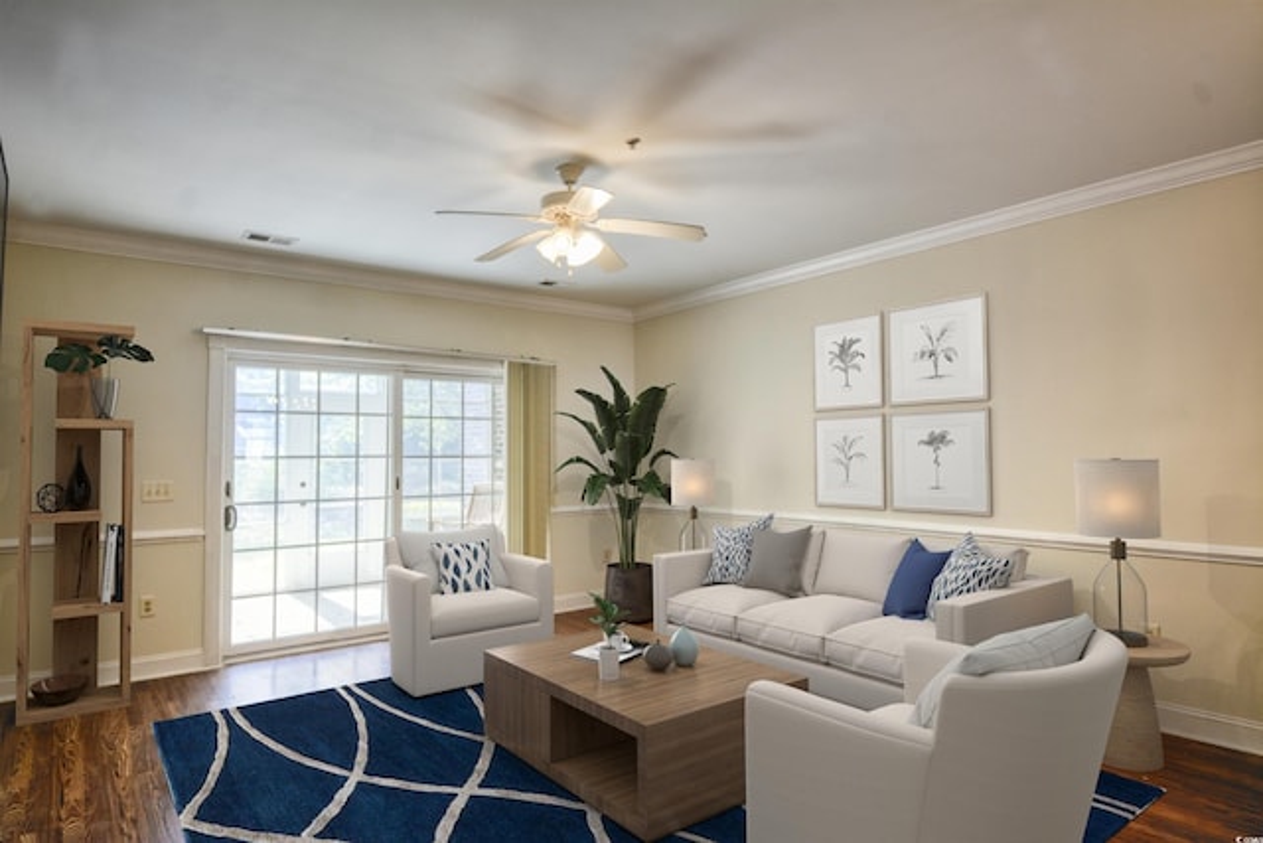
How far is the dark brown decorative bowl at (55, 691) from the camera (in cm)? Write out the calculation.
Edges: (30, 693), (87, 683)
True size ~ 30.3 cm
Size in the image = sqrt((87 - 30)**2 + (693 - 683)**2) = 58 px
Focal length ~ 740 px
Depth = focal length * true size / size in the image = 740 * 30.3 / 58 = 386.6 cm
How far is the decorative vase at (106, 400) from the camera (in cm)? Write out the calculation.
Edges: (104, 376), (104, 419)
True size ~ 23.4 cm
Size in the image = 419 - 376 = 43 px
Depth = focal length * true size / size in the image = 740 * 23.4 / 43 = 402.7 cm
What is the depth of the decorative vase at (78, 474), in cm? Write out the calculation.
Edges: (79, 444), (79, 510)
True size ~ 35.6 cm
Size in the image = 510 - 444 = 66 px
Depth = focal length * true size / size in the image = 740 * 35.6 / 66 = 399.2 cm
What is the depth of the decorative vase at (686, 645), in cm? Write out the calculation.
Edges: (683, 627), (683, 667)
True size ~ 17.3 cm
Size in the image = 667 - 627 = 40 px
Depth = focal length * true size / size in the image = 740 * 17.3 / 40 = 320.1 cm
